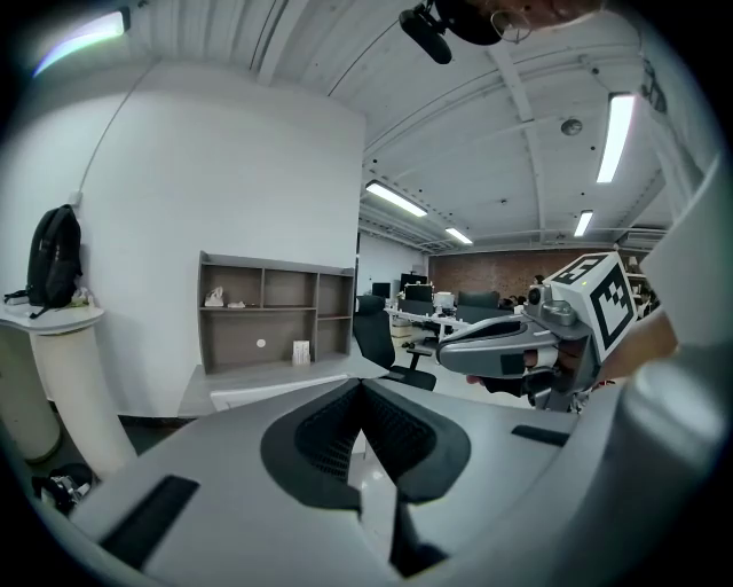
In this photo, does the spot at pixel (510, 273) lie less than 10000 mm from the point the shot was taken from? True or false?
True
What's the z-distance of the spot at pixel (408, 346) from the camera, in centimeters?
Approximately 357.7 cm.
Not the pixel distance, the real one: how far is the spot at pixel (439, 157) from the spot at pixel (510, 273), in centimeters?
Best guess: 418.7 cm.
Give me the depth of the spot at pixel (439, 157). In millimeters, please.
It's 1794 mm away.
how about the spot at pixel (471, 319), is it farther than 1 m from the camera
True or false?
True
